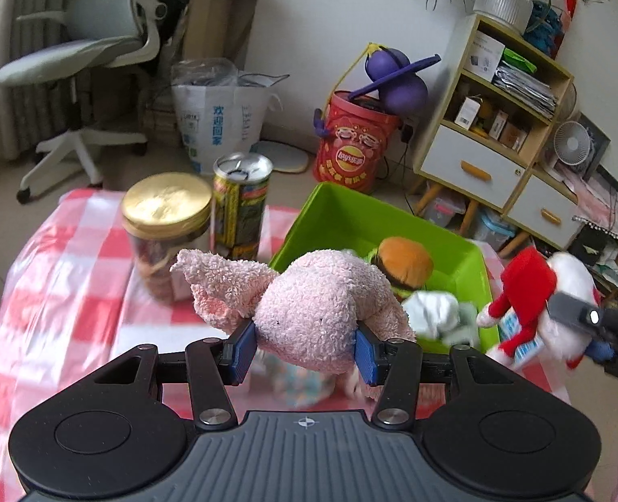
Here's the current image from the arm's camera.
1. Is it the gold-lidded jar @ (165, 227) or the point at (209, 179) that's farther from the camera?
the point at (209, 179)
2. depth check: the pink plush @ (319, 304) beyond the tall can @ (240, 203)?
no
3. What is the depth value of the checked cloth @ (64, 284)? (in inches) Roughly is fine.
10 in
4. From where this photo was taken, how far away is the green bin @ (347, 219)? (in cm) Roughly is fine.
42 cm
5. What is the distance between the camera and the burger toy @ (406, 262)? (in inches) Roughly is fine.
12 in
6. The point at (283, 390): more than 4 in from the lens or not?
yes
